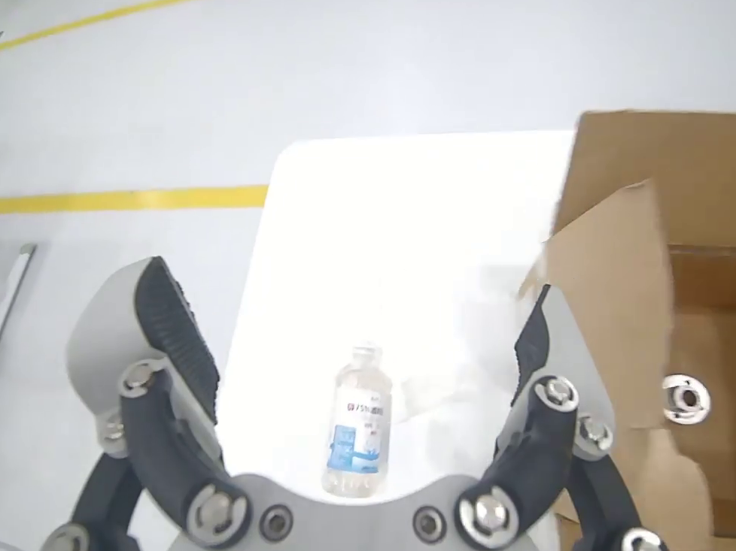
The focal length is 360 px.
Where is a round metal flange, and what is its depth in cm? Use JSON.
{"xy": [688, 398], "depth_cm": 38.9}
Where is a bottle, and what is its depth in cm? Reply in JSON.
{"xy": [357, 466], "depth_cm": 39.7}
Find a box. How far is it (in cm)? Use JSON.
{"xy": [697, 251], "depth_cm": 31.5}
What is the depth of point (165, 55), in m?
1.86
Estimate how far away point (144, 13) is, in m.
2.05
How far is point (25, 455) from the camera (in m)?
1.20
